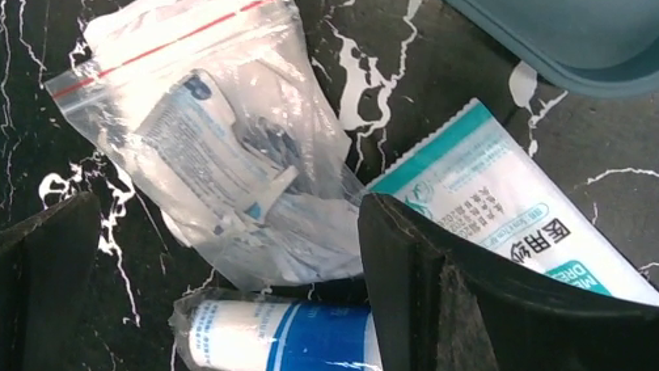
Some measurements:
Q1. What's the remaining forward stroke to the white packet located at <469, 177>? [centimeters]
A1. 2.3 centimeters.

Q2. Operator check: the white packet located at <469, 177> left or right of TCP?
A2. Right.

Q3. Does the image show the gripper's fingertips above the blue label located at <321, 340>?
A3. Yes.

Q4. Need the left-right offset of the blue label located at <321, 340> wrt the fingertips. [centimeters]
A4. Right: 3.2 centimeters.

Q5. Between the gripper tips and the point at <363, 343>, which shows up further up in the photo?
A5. The gripper tips.

